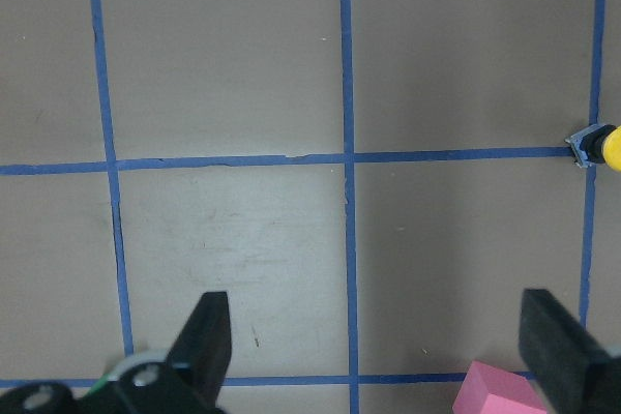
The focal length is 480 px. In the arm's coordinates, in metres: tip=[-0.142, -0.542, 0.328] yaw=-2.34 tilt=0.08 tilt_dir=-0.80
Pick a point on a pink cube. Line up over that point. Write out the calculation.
Pink cube: pixel (498, 401)
Going straight down, the gripper lands at: (358, 178)
Gap right in the picture: about 0.128 m
Gap up in the picture: about -0.207 m
Picture right, in the arm's axes = (cos(yaw), sin(yaw)) = (cos(-2.34), sin(-2.34)) = (-0.696, -0.718)
Picture up, in the arm's axes = (-sin(yaw), cos(yaw)) = (0.718, -0.696)
Move = gap right * picture right + gap up * picture up = 0.128 * (-0.696, -0.718) + (-0.207) * (0.718, -0.696) = (-0.238, 0.052) m
New position = tip + move = (-0.142, -0.542) + (-0.238, 0.052) = (-0.380, -0.490) m
Length of the move = sqrt((-0.238)^2 + 0.052^2) = 0.244 m
Lined up already (within 0.02 m)? 0.244 >= 0.02, so no
